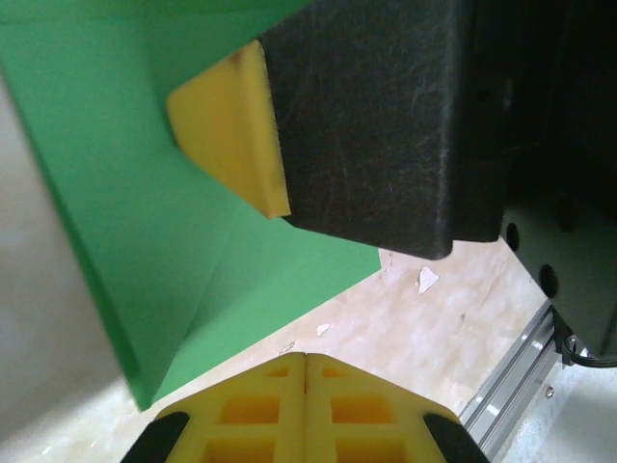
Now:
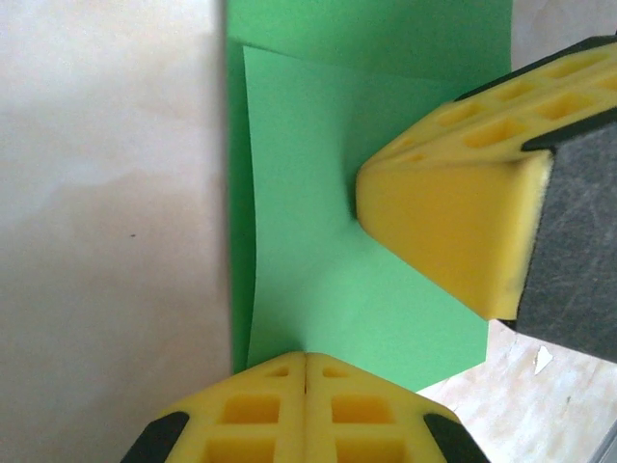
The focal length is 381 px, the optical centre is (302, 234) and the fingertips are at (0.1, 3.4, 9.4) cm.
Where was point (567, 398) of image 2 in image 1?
[461, 316]
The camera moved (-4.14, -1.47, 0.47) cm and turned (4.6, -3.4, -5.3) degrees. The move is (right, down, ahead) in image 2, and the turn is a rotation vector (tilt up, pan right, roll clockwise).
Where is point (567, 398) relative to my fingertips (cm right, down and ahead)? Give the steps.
Same point in image 1: (461, 316)
Lens distortion: small
Without the rotation = (461, 316) rotated by (-4.6, 3.4, 5.3) degrees = (482, 368)
Shift in x = 482 - 567 = -85 px
Pixels from centre = 482 - 302 = 180 px
Depth = (focal length · move right - pixels from centre · move ahead) / shift = (381 · (-4.14) - 180 · 0.47) / (-85) = (-1577.34 - 84.6) / (-85) = -1661.94 / (-85) = 19.6 cm
Right of the camera ≈ 13.9 cm
Down from the camera ≈ 8.5 cm
From the fingertips = (right, down, depth) - fingertips = (13.9, 8.5, 19.6) - (0.1, 3.4, 9.4) = (13.8, 5.1, 10.2) cm
Is that point where the fingertips would close? no
